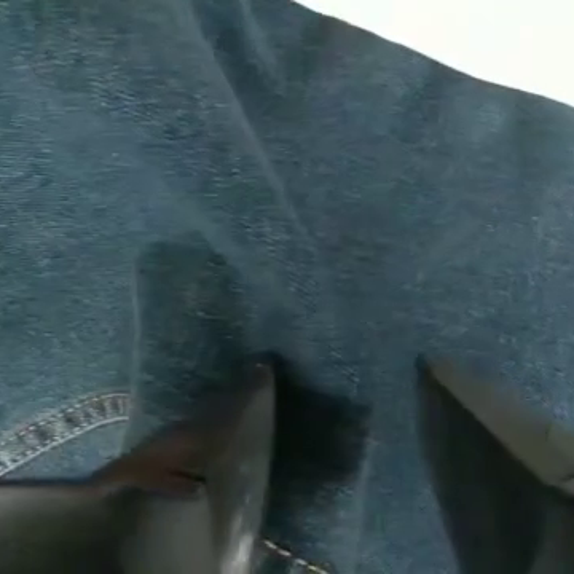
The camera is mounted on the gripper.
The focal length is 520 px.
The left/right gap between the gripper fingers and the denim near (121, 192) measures 4 cm left.
